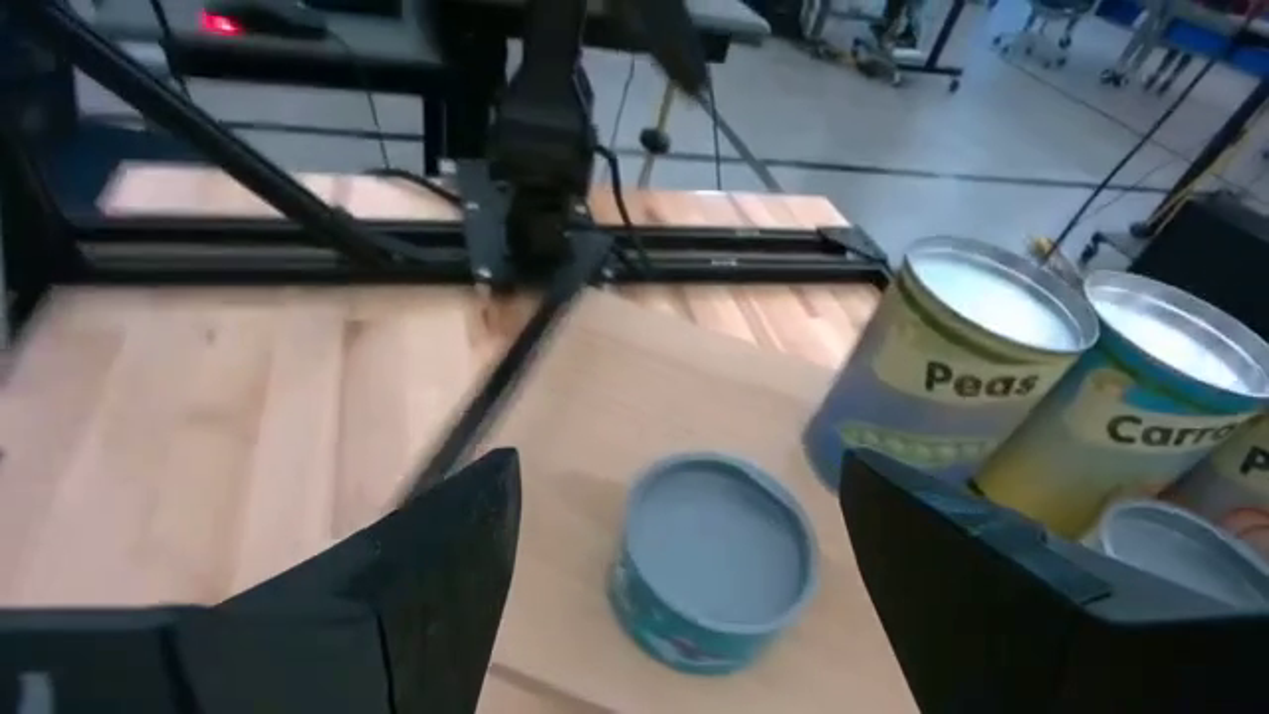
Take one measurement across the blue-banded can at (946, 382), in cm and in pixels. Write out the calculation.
Actual size ≈ 6.2 cm
Opposite edges: (862, 334), (1017, 423)
Apparent size = √((1017 − 862)² + (423 − 334)²) = 179 px
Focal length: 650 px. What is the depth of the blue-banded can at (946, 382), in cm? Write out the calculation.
Distance from the camera = focal length × actual size ÷ apparent size = 650 × 6.2 ÷ 179 = 22.5 cm
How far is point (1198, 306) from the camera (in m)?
0.247
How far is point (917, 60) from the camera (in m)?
4.474
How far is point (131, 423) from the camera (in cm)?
39.6
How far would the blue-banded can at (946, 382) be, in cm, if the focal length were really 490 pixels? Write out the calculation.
Distance from the camera = focal length × actual size ÷ apparent size = 490 × 6.2 ÷ 179 = 17.0 cm
